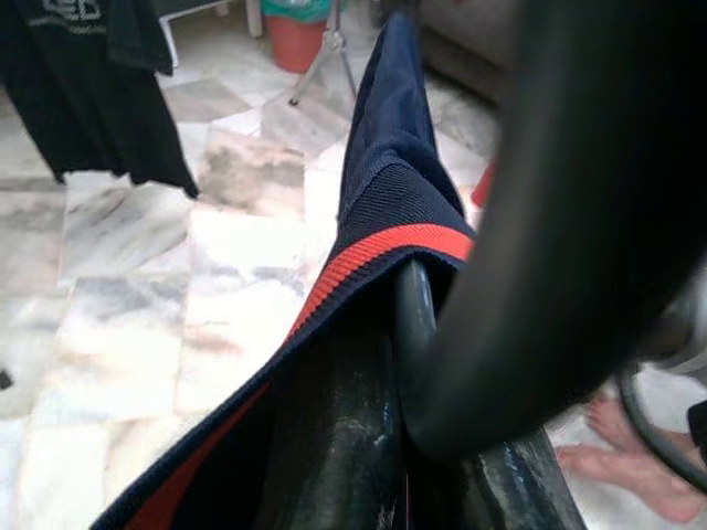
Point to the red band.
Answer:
(381, 242)

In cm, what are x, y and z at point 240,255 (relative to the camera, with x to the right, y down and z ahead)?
(-28.4, -1.5, 106.8)

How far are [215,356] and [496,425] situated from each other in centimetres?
92.3

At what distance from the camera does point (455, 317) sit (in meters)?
0.067

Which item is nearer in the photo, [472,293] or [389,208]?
[472,293]

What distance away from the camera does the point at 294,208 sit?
1.183 metres

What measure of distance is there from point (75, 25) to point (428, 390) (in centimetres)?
89.5

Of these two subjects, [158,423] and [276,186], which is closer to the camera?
[158,423]

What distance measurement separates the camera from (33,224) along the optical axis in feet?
3.498

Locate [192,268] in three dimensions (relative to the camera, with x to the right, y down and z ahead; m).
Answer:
(-0.386, 0.016, 1.033)

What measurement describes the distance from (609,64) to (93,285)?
1123mm

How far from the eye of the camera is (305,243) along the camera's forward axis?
1.112 meters

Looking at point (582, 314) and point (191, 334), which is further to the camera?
point (191, 334)

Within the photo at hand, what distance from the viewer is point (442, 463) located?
0.212 ft

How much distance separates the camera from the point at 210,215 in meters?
1.136

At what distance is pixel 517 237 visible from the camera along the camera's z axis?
2.24 inches

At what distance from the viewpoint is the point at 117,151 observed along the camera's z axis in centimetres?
89.5

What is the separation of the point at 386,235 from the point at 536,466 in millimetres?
45
